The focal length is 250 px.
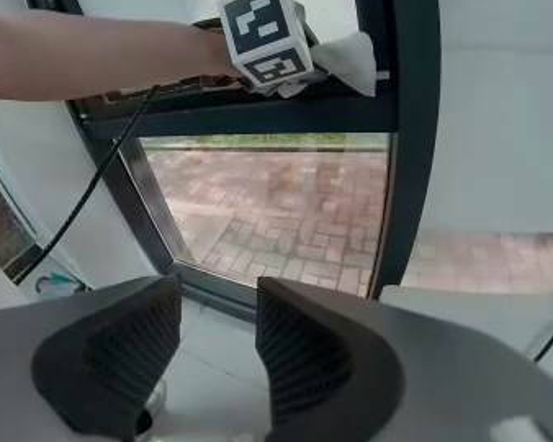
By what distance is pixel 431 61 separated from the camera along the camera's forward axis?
0.841 ft

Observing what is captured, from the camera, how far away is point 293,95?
36.9cm

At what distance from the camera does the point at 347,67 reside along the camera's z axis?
281mm

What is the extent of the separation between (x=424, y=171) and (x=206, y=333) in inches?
38.38

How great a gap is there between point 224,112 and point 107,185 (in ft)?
1.954

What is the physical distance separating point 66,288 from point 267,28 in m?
1.492

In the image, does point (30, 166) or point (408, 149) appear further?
point (30, 166)

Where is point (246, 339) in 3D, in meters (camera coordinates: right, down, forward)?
(-0.105, 0.472, 0.973)

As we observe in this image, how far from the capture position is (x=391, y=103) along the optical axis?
0.329 m

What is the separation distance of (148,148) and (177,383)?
91.4 cm

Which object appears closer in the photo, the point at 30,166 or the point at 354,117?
the point at 354,117

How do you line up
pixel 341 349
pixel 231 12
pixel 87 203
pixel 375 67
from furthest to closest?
pixel 87 203, pixel 375 67, pixel 231 12, pixel 341 349

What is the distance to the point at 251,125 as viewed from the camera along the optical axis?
42.7 cm

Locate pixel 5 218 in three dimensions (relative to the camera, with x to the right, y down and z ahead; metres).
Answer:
(-1.781, 0.110, 1.081)

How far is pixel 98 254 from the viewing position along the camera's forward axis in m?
0.771

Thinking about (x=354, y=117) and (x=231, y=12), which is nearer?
(x=231, y=12)

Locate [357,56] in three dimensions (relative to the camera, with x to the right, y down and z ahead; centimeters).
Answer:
(11.1, -19.8, 26.7)

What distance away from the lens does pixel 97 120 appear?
1.794 feet

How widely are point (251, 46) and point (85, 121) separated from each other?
69.1cm

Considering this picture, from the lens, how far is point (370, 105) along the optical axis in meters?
0.342

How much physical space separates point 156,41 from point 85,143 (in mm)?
667

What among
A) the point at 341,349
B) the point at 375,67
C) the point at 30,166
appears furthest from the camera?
the point at 30,166

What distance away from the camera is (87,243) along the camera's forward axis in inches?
28.32
